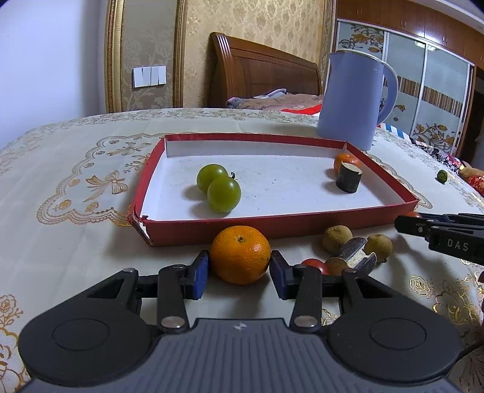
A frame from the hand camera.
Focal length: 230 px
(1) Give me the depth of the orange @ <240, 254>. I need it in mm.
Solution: 137mm.
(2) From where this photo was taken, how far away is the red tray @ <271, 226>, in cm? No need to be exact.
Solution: 19cm.
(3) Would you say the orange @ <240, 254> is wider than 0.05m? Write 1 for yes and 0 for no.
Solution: 0
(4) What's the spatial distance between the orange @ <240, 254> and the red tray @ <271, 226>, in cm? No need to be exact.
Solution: 6cm.
